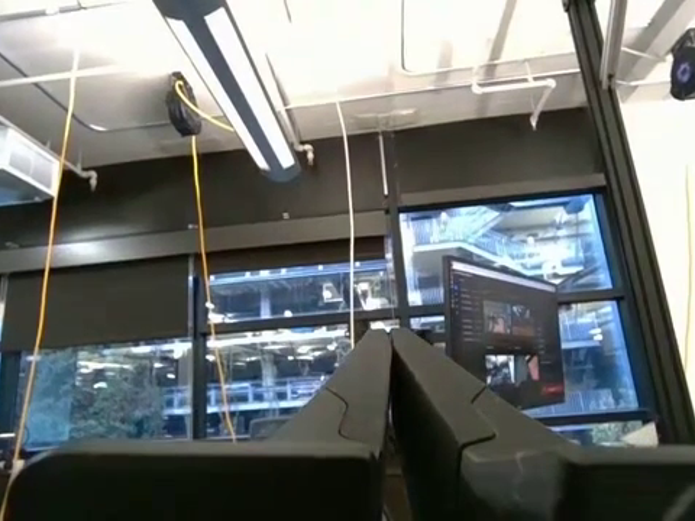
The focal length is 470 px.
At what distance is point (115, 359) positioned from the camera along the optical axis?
345.3 cm

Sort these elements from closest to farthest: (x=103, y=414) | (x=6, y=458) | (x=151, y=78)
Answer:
(x=6, y=458) → (x=151, y=78) → (x=103, y=414)

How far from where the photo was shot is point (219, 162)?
12.055 feet

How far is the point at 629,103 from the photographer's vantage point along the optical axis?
10.992 feet

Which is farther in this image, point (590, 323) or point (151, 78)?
point (590, 323)

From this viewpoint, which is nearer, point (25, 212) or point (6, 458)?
point (6, 458)

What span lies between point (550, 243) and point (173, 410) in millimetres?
3038

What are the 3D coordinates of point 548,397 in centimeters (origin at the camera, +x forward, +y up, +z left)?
(132.3, -38.7, -56.7)

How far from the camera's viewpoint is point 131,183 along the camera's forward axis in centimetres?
367.3

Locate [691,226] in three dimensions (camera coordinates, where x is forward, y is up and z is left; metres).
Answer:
(3.140, 0.228, -2.303)

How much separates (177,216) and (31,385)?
64.15 inches

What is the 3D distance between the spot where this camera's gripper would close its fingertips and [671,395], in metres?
0.713

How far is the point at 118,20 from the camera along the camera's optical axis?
2.516 metres

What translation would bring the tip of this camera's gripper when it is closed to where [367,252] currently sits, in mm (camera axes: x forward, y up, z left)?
(3430, 80, -137)

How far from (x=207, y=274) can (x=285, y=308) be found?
659mm

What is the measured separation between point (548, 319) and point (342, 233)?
2.206m

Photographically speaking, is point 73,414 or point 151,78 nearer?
point 151,78

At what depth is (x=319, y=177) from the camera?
3590 millimetres

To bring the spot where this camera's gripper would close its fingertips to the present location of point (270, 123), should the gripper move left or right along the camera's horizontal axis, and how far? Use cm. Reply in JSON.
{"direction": "left", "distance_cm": 36.5}

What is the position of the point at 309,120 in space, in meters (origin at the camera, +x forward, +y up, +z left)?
(3.448, 1.026, 0.283)

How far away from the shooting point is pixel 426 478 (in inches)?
2.93

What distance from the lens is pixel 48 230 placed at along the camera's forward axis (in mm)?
3591

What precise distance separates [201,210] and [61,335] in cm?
138.6

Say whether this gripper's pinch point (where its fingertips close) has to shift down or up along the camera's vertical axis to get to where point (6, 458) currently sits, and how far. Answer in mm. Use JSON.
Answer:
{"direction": "down", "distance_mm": 846}

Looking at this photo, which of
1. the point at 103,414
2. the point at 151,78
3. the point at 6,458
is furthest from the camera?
the point at 103,414

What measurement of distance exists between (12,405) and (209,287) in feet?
5.283

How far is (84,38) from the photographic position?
2.603 m
